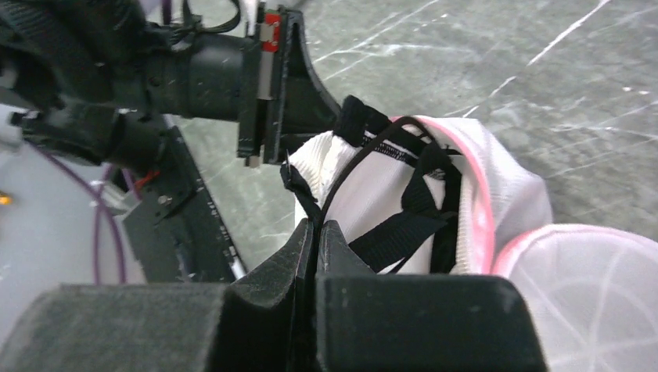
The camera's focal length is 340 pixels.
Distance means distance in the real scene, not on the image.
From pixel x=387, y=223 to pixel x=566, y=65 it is twenty-four centimetres.
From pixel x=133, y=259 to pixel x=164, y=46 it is thirty-one centimetres.
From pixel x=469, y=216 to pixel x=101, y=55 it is twenty-two centimetres.
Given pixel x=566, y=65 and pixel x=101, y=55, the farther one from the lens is pixel x=566, y=65.
